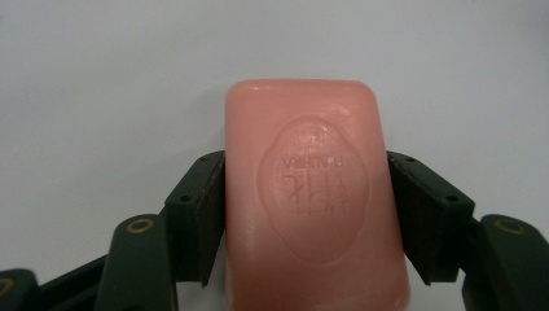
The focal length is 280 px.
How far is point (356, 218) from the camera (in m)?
0.077
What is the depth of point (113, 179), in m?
0.106
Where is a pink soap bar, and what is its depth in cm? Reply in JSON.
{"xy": [315, 254], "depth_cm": 7.4}
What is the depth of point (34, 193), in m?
0.102
